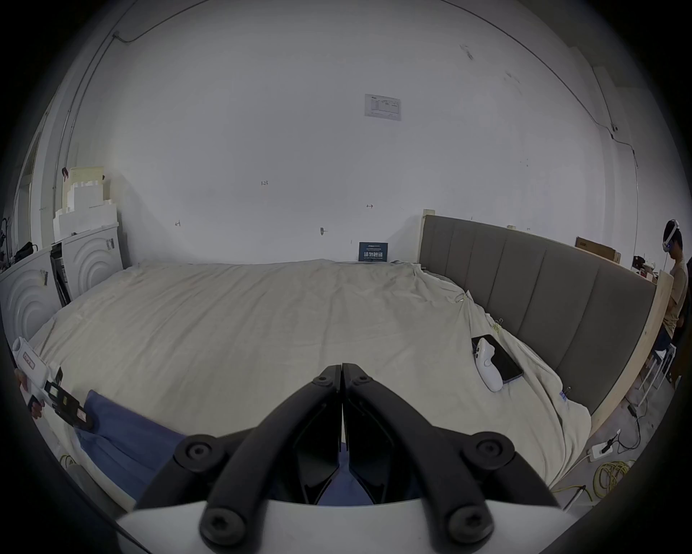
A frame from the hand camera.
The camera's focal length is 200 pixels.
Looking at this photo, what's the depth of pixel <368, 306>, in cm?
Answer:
roughly 64.9 centimetres
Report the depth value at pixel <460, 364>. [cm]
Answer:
roughly 39.0 centimetres
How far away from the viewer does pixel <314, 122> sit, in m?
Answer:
roughly 0.931 metres
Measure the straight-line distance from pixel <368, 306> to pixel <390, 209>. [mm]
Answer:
roughly 720 millimetres
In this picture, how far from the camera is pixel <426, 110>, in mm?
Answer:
roughly 935 millimetres
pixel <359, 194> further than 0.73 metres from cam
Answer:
yes
